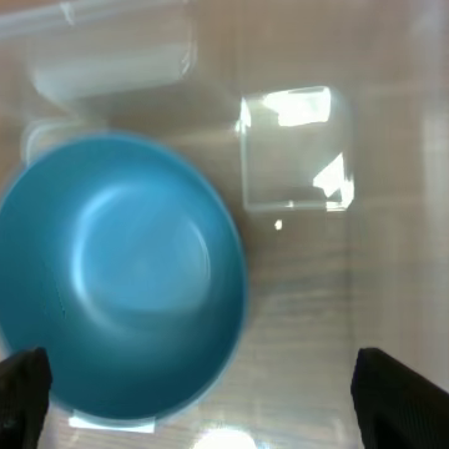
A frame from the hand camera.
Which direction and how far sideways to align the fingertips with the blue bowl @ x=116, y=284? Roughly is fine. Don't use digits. left: two inches
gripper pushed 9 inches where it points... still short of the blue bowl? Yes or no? no
